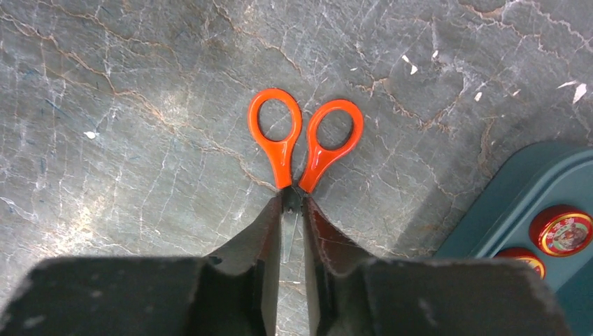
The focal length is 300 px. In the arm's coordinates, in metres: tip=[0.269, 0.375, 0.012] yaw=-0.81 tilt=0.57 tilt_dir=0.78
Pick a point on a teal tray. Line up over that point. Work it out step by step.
Teal tray: pixel (542, 180)
Where the gripper would land: (291, 201)
Offset right in the picture ≈ 0.096 m
Offset up in the picture ≈ 0.023 m
Picture right, in the arm's axes = (cos(yaw), sin(yaw)) = (cos(-0.81), sin(-0.81)) = (0.689, -0.724)
Picture up, in the arm's axes = (-sin(yaw), cos(yaw)) = (0.724, 0.689)
Move = offset right · picture right + offset up · picture up = 0.096 · (0.689, -0.724) + 0.023 · (0.724, 0.689) = (0.083, -0.054) m
New position = tip + move = (0.269, 0.375) + (0.083, -0.054) = (0.352, 0.321) m
Length of the move = √(0.083² + (-0.054)²) = 0.099 m
Lined up already (within 0.02 m)? 0.099 ≥ 0.02, so no
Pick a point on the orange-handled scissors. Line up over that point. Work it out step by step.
Orange-handled scissors: pixel (324, 157)
Where the gripper would land: (291, 201)
Offset right in the picture ≈ 0.015 m
Offset up in the picture ≈ 0.023 m
Picture right, in the arm's axes = (cos(yaw), sin(yaw)) = (cos(-0.81), sin(-0.81)) = (0.689, -0.724)
Picture up, in the arm's axes = (-sin(yaw), cos(yaw)) = (0.724, 0.689)
Move = offset right · picture right + offset up · picture up = 0.015 · (0.689, -0.724) + 0.023 · (0.724, 0.689) = (0.027, 0.005) m
New position = tip + move = (0.269, 0.375) + (0.027, 0.005) = (0.296, 0.380) m
Length of the move = √(0.027² + 0.005²) = 0.027 m
Lined up already (within 0.02 m)? 0.027 ≥ 0.02, so no
